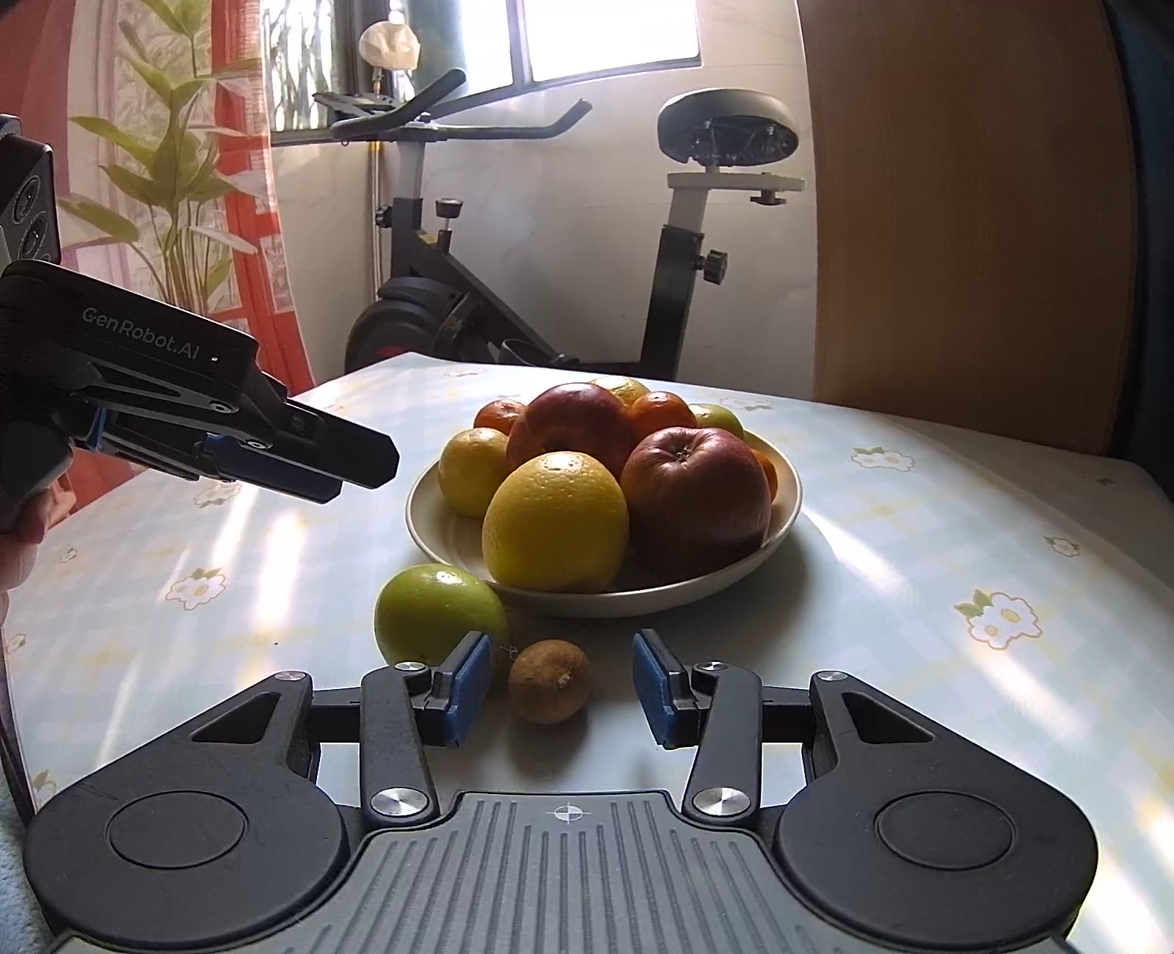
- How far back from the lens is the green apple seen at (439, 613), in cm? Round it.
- ~17 centimeters.
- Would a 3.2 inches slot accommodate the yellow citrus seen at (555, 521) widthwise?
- Yes.
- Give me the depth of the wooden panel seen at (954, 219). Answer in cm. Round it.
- ~32 centimeters.
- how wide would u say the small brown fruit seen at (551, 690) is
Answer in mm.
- ~27 millimeters.
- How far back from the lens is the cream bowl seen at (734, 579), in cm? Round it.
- ~20 centimeters.
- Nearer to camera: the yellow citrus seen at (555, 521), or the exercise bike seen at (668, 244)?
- The yellow citrus.
